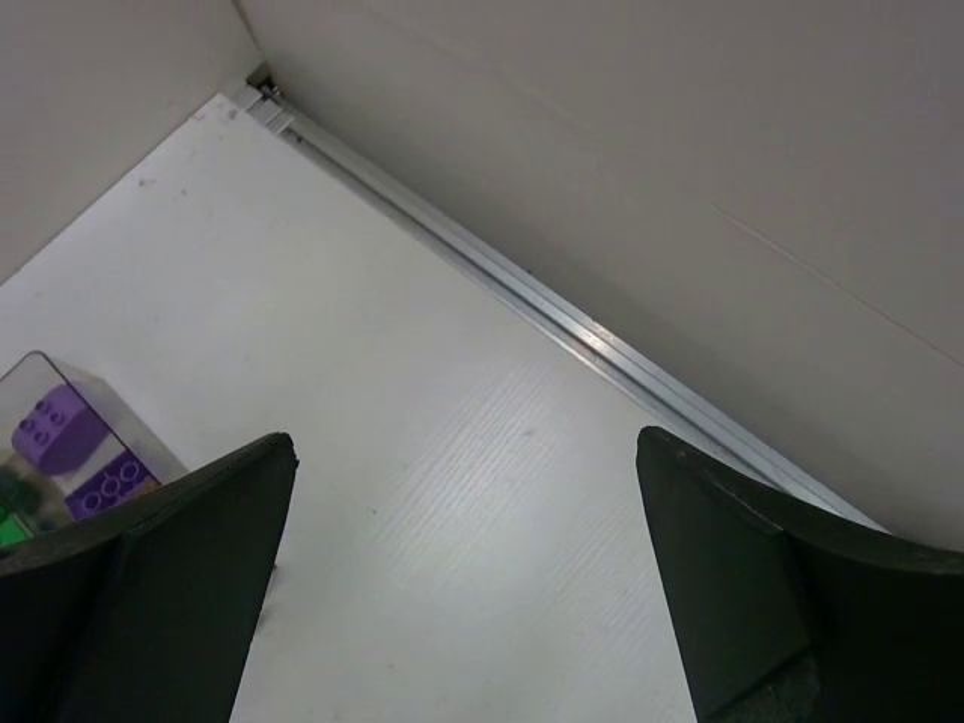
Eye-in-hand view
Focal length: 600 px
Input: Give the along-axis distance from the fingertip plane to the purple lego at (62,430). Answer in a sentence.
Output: In the pointing direction, the distance still to close between the jaws and the purple lego at (62,430) is 6.0 inches.
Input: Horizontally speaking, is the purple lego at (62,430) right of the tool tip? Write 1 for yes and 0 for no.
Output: 0
